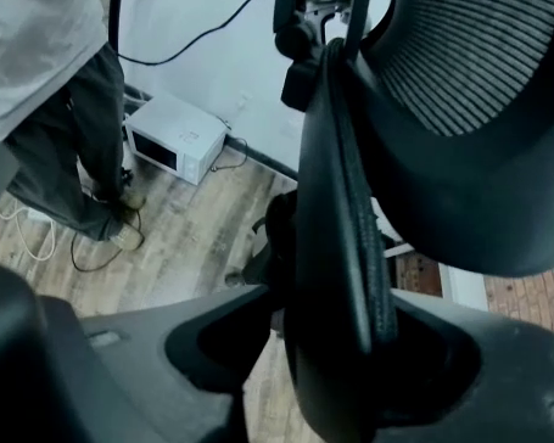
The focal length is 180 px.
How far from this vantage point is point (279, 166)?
4.356 feet

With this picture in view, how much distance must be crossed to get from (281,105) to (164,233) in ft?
3.038

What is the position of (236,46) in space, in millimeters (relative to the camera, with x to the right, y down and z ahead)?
(-239, -809, 658)

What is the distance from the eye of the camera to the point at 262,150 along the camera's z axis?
123.4 centimetres

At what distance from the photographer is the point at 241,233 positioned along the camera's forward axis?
44.04 inches

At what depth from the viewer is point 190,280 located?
92.9 centimetres

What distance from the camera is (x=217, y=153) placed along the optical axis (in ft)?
3.742

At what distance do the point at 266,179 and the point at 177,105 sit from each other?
743 millimetres

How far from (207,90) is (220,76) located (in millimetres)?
137

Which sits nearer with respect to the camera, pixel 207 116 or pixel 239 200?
pixel 207 116

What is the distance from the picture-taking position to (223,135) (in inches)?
40.12

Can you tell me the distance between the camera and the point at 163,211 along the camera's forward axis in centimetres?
97.8

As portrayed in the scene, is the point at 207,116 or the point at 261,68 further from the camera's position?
the point at 207,116

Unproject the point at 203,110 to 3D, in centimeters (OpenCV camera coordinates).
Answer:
(-48.7, -67.2, 102.5)

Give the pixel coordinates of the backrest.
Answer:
[487, 43]

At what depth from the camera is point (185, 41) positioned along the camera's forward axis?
66.2cm

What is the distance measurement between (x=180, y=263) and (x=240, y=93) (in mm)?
952

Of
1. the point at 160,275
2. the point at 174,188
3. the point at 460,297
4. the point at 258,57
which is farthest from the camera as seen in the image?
the point at 174,188
